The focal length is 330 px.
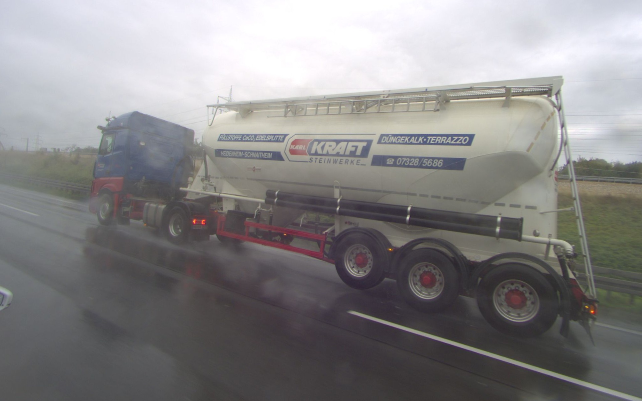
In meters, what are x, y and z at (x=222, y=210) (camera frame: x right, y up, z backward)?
(-2.70, -0.02, -8.93)

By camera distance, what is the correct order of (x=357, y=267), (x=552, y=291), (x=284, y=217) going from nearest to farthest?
(x=552, y=291)
(x=357, y=267)
(x=284, y=217)

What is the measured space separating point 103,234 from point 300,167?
8081 millimetres

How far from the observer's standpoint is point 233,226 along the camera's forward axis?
8.56m

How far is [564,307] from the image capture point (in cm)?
466

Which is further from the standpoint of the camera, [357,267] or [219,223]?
[219,223]

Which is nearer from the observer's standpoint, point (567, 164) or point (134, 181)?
point (567, 164)

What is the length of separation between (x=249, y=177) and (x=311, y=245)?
7.61ft

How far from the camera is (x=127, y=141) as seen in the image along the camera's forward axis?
10242 millimetres

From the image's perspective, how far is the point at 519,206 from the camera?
5.24 metres

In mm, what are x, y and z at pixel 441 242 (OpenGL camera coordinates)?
(2103, -552, -5814)

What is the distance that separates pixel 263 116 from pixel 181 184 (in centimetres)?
504

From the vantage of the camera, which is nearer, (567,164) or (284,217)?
(567,164)

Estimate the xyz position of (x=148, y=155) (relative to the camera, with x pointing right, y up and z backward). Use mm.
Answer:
(-5406, 1631, -10277)

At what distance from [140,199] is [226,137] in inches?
158

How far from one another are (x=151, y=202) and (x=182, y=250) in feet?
10.2

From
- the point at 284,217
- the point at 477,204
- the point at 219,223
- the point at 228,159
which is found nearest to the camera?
the point at 477,204

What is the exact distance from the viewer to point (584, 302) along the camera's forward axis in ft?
14.9

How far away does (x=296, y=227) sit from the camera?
25.6 feet

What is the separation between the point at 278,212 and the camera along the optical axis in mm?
7763

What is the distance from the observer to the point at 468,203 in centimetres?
544

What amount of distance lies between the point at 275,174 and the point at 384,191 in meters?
2.62

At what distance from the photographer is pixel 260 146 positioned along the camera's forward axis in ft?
24.8
